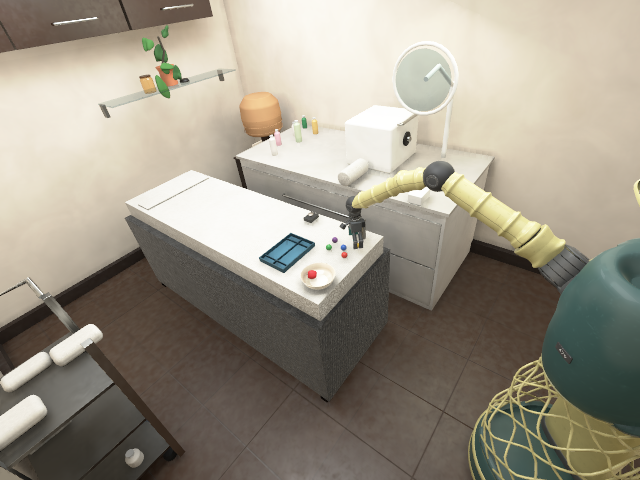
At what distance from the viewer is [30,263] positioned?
8.733 feet

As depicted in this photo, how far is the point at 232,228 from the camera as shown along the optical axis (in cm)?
210.5

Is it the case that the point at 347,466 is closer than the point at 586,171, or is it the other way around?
the point at 347,466

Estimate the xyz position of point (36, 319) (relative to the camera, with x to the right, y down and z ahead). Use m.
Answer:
(-2.340, 0.656, 2.774)

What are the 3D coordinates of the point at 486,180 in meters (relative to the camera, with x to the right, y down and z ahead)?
(1.279, -0.457, 2.582)

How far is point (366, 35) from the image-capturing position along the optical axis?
8.385 feet

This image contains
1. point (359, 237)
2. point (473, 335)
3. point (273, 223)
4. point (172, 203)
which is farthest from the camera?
point (172, 203)

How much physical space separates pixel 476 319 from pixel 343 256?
4.171 feet

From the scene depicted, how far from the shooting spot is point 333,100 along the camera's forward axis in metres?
3.053

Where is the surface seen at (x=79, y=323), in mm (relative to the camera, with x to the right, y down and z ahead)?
(-1960, 680, 2739)

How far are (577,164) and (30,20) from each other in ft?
11.514

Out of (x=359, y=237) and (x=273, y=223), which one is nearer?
(x=359, y=237)

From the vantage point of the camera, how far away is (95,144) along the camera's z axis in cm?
275.8

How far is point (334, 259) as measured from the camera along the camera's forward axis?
1.776 m

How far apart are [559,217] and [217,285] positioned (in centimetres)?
241.1

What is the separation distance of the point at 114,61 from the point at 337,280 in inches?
101.72

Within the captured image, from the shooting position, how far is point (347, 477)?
1.712 meters

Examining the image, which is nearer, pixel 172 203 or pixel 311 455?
pixel 311 455

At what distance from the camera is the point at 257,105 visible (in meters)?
3.115

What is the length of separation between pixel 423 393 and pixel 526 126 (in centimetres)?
184.3

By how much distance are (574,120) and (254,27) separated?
9.014 ft

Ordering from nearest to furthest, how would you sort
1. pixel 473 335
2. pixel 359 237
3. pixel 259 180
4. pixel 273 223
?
pixel 359 237 < pixel 273 223 < pixel 473 335 < pixel 259 180

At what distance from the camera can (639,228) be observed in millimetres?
2143
